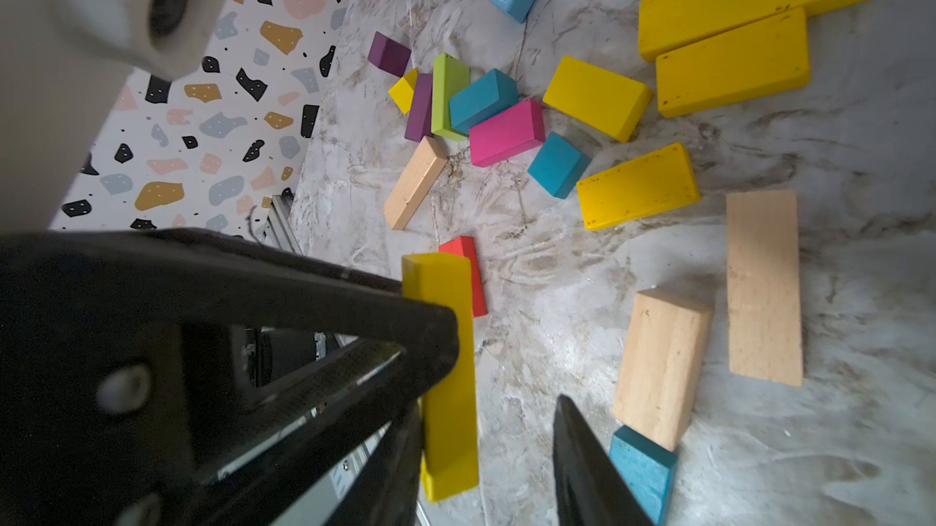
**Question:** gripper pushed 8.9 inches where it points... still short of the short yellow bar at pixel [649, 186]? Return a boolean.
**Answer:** false

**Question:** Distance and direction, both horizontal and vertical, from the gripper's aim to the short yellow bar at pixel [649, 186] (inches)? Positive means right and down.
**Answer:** (+3.2, -0.8)

